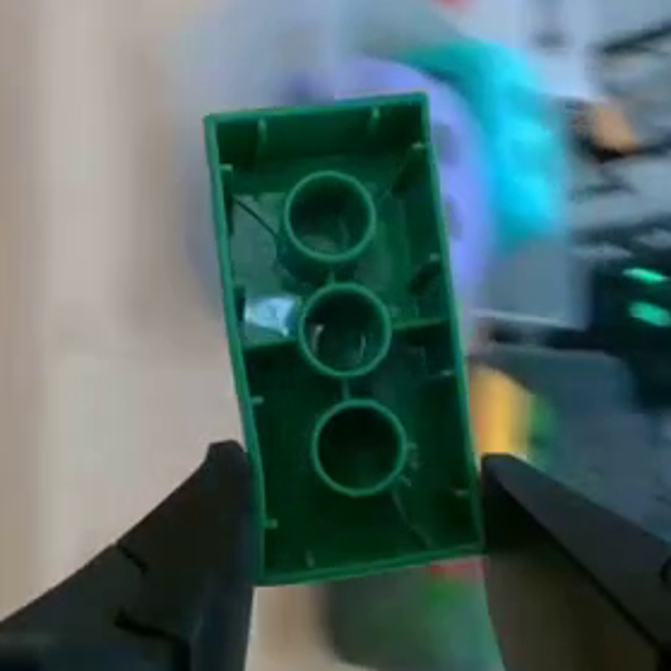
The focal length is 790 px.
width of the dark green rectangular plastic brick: 3.1 centimeters
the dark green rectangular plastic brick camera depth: 11.3 centimeters
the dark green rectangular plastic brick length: 6.3 centimeters
